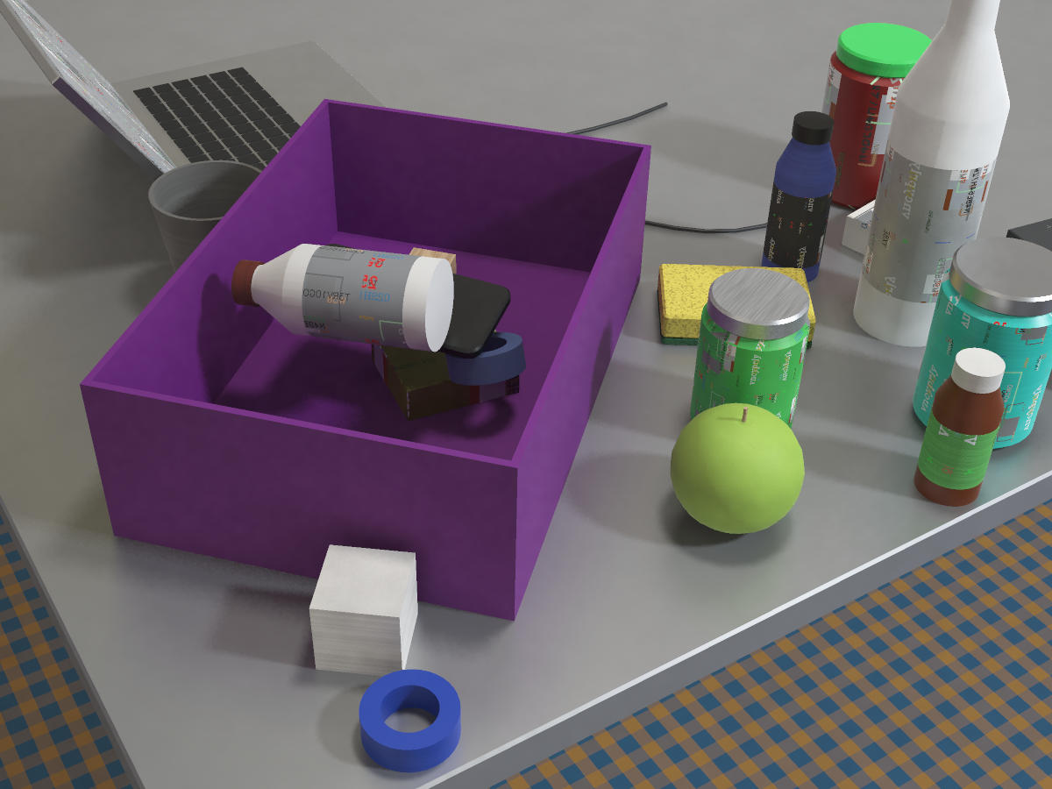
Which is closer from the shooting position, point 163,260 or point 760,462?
point 760,462

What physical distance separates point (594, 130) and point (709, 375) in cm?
45.9

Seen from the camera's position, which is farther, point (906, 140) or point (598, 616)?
point (906, 140)

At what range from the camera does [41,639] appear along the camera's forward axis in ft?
6.460

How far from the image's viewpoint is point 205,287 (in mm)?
921

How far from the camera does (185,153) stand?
4.030 feet

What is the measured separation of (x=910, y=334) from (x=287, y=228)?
1.556 feet

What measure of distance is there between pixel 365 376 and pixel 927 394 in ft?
1.293

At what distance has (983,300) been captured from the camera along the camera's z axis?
0.882 meters

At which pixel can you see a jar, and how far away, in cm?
(998,320), 88.2 cm

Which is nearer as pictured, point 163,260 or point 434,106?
point 163,260

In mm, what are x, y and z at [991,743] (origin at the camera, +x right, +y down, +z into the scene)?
(624, 469, 1858)

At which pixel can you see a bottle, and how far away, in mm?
[801, 196], 1057 mm

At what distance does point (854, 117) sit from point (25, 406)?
0.690 m

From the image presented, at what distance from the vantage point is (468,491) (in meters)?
0.763

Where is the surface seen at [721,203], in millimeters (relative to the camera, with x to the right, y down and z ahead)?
(170, -166, 1204)

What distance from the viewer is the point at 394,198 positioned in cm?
111.6

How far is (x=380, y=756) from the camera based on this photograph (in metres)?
0.730

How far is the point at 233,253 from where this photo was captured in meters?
0.956
